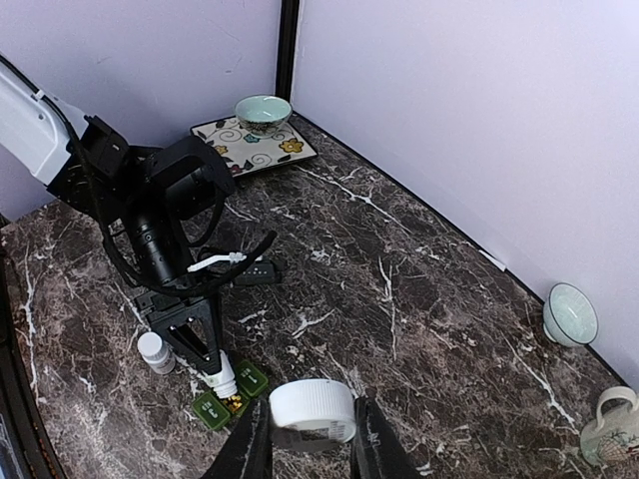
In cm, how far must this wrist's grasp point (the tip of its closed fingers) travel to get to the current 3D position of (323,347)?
33.7

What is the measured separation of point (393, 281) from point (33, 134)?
1.579 feet

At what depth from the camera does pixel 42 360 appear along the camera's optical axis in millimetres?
340

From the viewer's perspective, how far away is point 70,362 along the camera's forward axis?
349mm

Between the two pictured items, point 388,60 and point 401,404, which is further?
point 388,60

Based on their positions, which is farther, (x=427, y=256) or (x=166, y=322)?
(x=427, y=256)

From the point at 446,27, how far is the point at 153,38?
0.527 meters

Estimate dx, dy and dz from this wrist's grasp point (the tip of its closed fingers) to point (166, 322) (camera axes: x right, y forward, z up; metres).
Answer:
(-0.136, 0.204, -0.026)

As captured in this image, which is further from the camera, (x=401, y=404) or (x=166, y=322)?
(x=401, y=404)

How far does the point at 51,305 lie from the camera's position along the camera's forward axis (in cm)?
39.4

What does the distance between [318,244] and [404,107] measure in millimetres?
313

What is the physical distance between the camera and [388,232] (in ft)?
1.861

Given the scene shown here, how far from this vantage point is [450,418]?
36.7 centimetres

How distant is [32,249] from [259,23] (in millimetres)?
654

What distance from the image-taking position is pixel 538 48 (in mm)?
360

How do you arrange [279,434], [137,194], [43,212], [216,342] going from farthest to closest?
[43,212], [216,342], [137,194], [279,434]

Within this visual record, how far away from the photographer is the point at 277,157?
0.652 m

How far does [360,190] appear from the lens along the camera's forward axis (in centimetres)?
63.4

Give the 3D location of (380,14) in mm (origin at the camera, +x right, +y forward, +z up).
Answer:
(131, 529, 418)

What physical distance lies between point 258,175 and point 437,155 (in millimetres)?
336

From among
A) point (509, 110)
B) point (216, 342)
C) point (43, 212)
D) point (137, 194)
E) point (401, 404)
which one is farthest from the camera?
point (43, 212)

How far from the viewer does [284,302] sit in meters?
0.456

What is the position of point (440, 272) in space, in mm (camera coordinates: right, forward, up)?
(210, 521, -52)

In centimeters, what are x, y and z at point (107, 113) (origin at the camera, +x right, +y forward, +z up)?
(-39.7, 55.8, 24.9)

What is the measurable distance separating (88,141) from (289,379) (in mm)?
335

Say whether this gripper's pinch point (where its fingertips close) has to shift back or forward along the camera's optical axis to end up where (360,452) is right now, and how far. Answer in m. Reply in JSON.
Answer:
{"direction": "back", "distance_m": 0.022}

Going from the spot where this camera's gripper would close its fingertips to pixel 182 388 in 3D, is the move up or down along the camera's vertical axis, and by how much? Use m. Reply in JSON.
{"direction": "down", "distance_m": 0.123}
